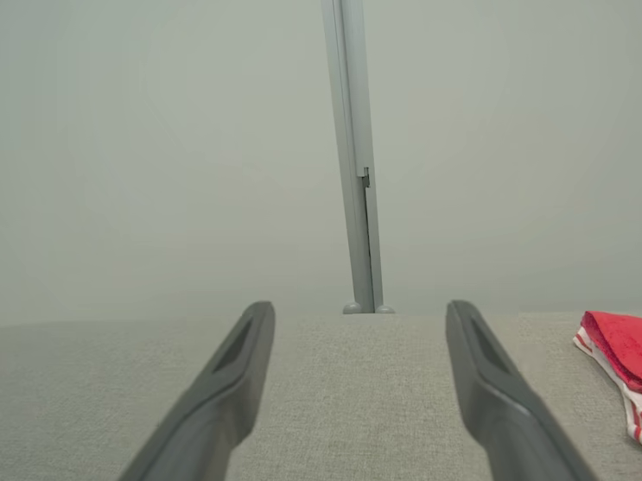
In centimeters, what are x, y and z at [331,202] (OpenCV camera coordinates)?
(1.8, -6.8, 79.1)

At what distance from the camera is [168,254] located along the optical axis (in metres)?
0.91

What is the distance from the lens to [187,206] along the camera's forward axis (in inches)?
33.90

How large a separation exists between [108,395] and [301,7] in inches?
24.69

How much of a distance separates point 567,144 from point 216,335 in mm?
591

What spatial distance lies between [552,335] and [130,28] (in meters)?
0.82

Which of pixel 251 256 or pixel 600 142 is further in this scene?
pixel 251 256

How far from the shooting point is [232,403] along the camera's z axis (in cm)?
7.9

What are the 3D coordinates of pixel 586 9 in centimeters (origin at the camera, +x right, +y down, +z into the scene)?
(37.8, -33.1, 60.2)

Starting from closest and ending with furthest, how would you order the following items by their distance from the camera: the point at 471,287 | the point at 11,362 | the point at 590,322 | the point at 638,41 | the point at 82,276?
the point at 590,322 → the point at 11,362 → the point at 638,41 → the point at 471,287 → the point at 82,276

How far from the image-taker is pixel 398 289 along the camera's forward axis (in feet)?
2.61

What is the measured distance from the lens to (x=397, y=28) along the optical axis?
26.53 inches

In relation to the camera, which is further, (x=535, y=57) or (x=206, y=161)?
(x=206, y=161)

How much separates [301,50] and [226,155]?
22.7 centimetres

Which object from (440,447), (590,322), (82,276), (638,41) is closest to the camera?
(440,447)

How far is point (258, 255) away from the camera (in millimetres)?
857

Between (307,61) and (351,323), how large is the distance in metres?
0.47

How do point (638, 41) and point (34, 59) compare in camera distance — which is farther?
point (34, 59)

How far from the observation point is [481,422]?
0.250ft

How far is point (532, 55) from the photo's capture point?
0.64m

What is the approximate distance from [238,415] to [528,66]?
713 mm

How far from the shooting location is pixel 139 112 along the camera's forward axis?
829mm

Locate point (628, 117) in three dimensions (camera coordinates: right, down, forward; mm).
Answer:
(463, -186, 621)
